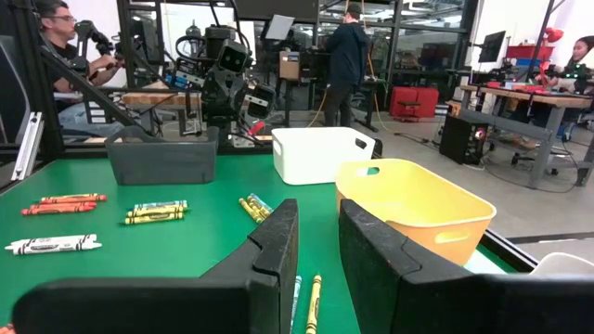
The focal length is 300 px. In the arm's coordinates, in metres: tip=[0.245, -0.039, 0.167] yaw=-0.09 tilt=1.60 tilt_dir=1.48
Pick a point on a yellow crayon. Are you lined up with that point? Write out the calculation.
Yellow crayon: at (316, 289)
Going straight down, the gripper lands: below the image
Gap right in the image ~ 0.023 m
Gap up in the image ~ 0.164 m
Image right, in the arm's axes = (cos(yaw), sin(yaw)) = (cos(-0.09), sin(-0.09)) = (0.996, -0.090)
Image up, in the arm's axes = (-sin(yaw), cos(yaw)) = (0.090, 0.996)
Move = gap right * image right + gap up * image up = 0.023 * (0.996, -0.090) + 0.164 * (0.090, 0.996) = (0.038, 0.161) m
Goal = tip + move = (0.245, -0.039) + (0.038, 0.161) = (0.283, 0.122) m
Distance to move = sqrt(0.038**2 + 0.161**2) = 0.165 m
Lined up (within 0.02 m)? 0.165 >= 0.02, so no
